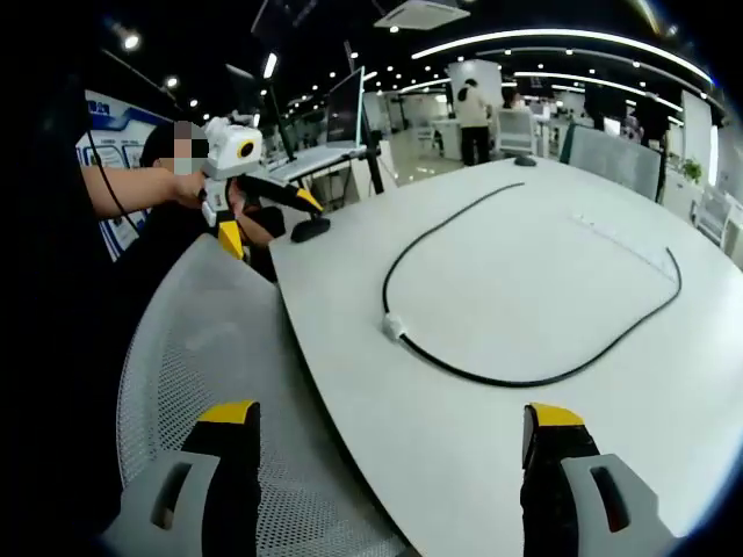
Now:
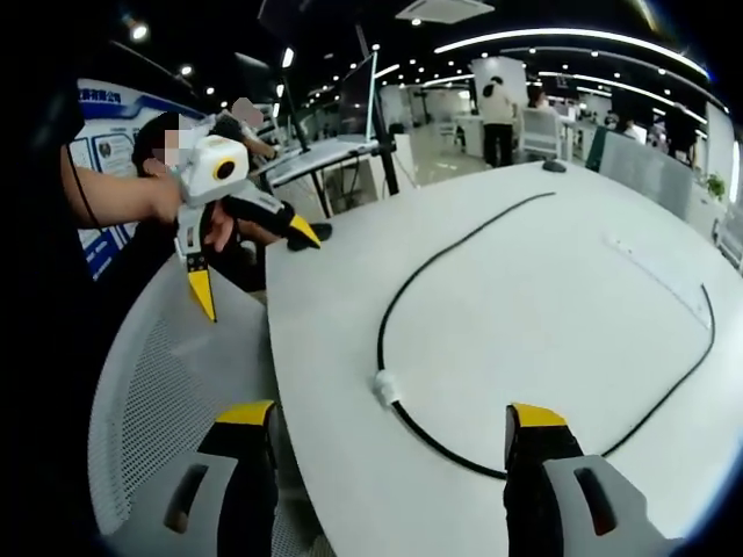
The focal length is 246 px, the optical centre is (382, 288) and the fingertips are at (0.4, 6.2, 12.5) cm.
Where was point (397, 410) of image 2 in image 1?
[405, 341]
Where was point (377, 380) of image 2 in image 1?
[386, 320]
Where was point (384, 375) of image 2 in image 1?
[391, 316]
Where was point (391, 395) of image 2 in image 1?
[399, 329]
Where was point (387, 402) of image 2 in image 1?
[395, 335]
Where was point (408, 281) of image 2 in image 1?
[401, 254]
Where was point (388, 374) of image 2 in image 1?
[394, 315]
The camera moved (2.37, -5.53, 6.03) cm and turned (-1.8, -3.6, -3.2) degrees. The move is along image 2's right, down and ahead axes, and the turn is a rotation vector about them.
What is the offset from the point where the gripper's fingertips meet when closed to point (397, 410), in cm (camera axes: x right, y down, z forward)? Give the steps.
Same point in image 1: (405, 341)
Lens distortion: too large to triangulate
Depth by eye ~ 19.8 cm
Right of the camera ~ 1.3 cm
Down from the camera ~ 10.7 cm
Offset = (right, down, depth) - fingertips = (1.3, 10.7, 19.8) - (0.4, 6.2, 12.5) = (0.9, 4.5, 7.3) cm
If I closed now, would that point be between the fingertips? no
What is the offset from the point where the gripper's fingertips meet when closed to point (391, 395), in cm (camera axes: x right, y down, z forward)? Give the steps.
Same point in image 1: (399, 329)
Lens distortion: too large to triangulate
Depth by eye ~ 20.0 cm
Right of the camera ~ 0.7 cm
Down from the camera ~ 9.3 cm
Offset = (right, down, depth) - fingertips = (0.7, 9.3, 20.0) - (0.4, 6.2, 12.5) = (0.3, 3.1, 7.5) cm
If I closed now, would that point be between the fingertips? no
